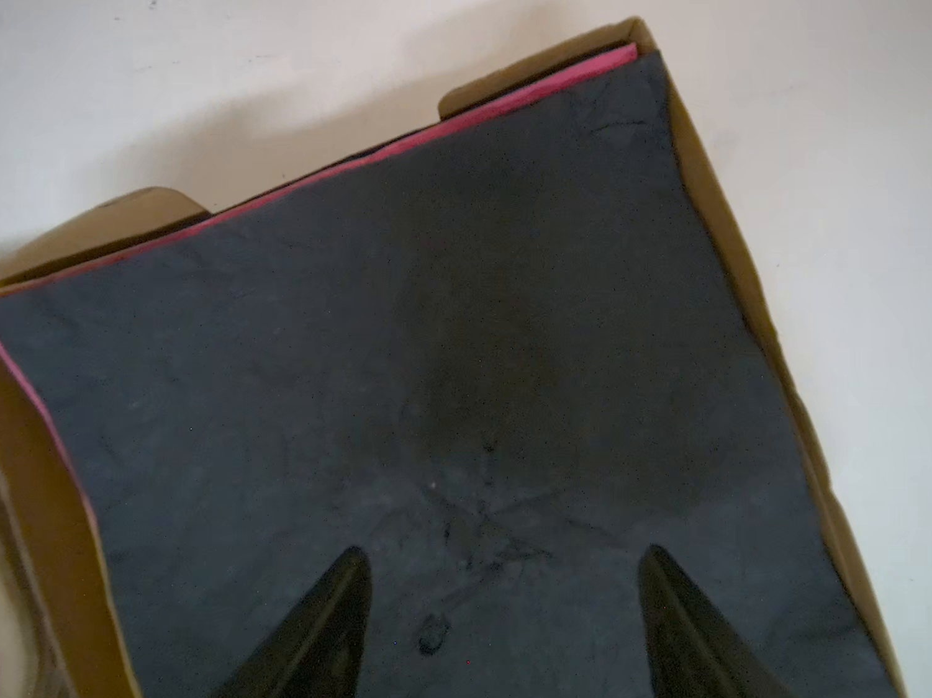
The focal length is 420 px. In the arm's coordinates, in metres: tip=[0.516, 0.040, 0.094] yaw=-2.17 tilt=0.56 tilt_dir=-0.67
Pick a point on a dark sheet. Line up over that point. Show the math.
Dark sheet: at (443, 364)
Spot straight below the gripper: (498, 531)
Error right in the image ≈ -0.016 m
Error up in the image ≈ 0.045 m
Image right, in the arm's axes = (cos(yaw), sin(yaw)) = (cos(-2.17), sin(-2.17)) = (-0.564, -0.826)
Image up, in the arm's axes = (-sin(yaw), cos(yaw)) = (0.826, -0.564)
Move = error right × image right + error up × image up = -0.016 × (-0.564, -0.826) + 0.045 × (0.826, -0.564) = (0.046, -0.012) m
Target = tip + move = (0.516, 0.040) + (0.046, -0.012) = (0.562, 0.028) m
Distance to move = √(0.046² + (-0.012)²) = 0.048 m
Lined up already (within 0.02 m)? 0.048 ≥ 0.02, so no
